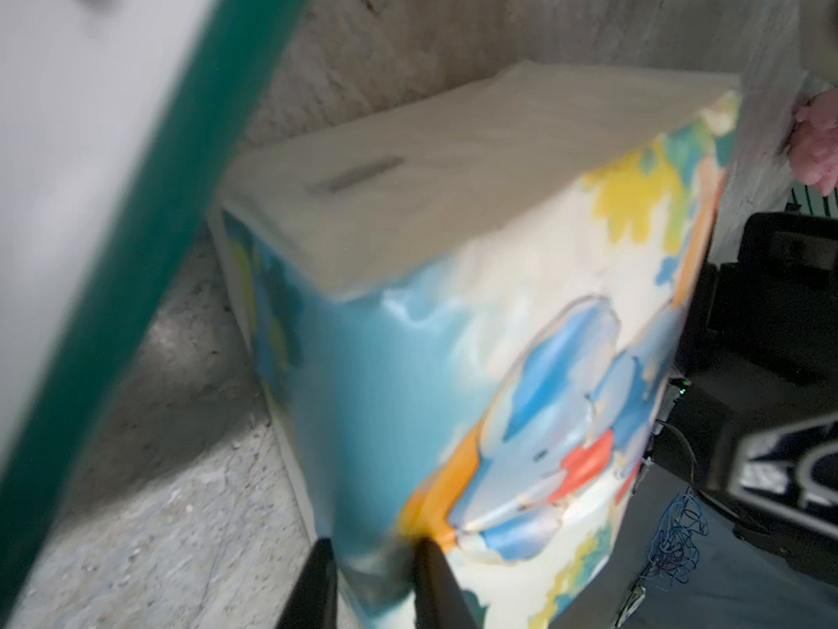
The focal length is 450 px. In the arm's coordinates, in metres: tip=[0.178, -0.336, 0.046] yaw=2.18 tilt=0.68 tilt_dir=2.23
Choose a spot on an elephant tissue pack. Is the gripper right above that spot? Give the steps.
Elephant tissue pack: pixel (429, 342)
Going straight down, the gripper lands at: (369, 553)
Error right in the picture ~ 0.000 m
Error up in the picture ~ 0.054 m
Picture right, in the arm's axes = (cos(yaw), sin(yaw)) = (cos(2.18), sin(2.18)) = (-0.572, 0.820)
Picture up, in the arm's axes = (-sin(yaw), cos(yaw)) = (-0.820, -0.572)
Move = error right * picture right + error up * picture up = 0.000 * (-0.572, 0.820) + 0.054 * (-0.820, -0.572) = (-0.044, -0.031) m
Goal = tip + move = (0.178, -0.336) + (-0.044, -0.031) = (0.134, -0.367) m
Length of the move = sqrt((-0.044)**2 + (-0.031)**2) = 0.054 m
Lined up (within 0.02 m)? 0.054 >= 0.02, so no
